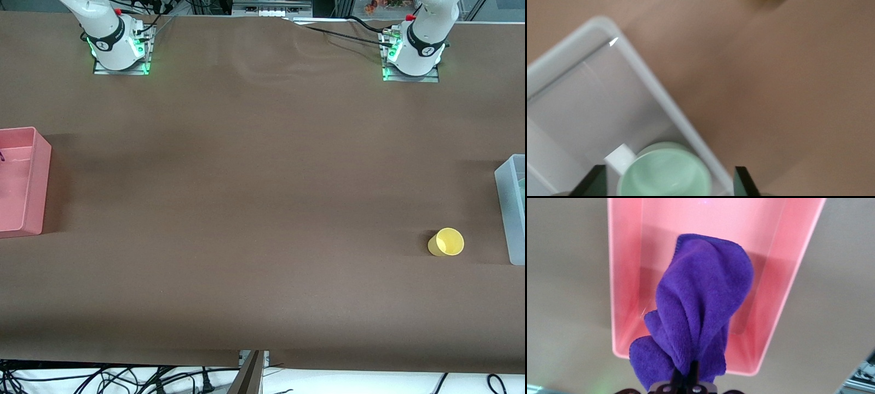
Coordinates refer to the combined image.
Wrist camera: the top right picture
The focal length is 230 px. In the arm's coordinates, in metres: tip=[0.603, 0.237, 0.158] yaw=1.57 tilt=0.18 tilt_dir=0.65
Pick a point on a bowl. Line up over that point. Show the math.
Bowl: at (667, 185)
Spot straight below the gripper: (665, 101)
Error right in the image ≈ -0.004 m
Error up in the image ≈ -0.132 m
Image right, in the arm's axes = (cos(yaw), sin(yaw)) = (cos(1.57), sin(1.57)) = (0.001, 1.000)
Image up, in the arm's axes = (-sin(yaw), cos(yaw)) = (-1.000, 0.001)
Move = error right * image right + error up * image up = -0.004 * (0.001, 1.000) + (-0.132) * (-1.000, 0.001) = (0.132, -0.004) m
Goal = tip + move = (0.603, 0.237) + (0.132, -0.004) = (0.735, 0.233) m
Length of the move = sqrt(0.132^2 + (-0.004)^2) = 0.132 m
Lined up already (within 0.02 m)? 0.132 >= 0.02, so no
